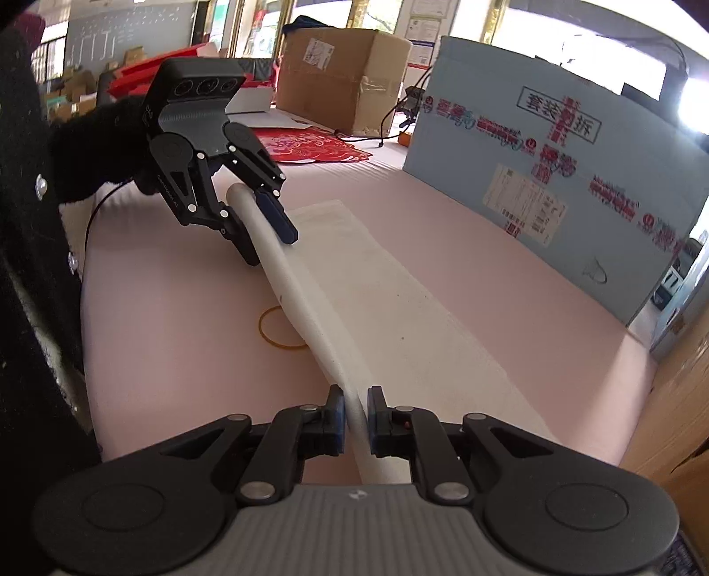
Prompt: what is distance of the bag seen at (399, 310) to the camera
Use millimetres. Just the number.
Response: 272

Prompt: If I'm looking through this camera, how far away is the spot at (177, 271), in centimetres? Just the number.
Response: 25.5

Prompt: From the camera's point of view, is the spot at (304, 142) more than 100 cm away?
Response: No

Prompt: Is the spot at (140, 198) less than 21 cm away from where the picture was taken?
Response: No

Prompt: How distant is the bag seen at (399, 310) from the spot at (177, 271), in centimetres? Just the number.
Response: 19.3

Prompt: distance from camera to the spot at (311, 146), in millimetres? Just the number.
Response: 575

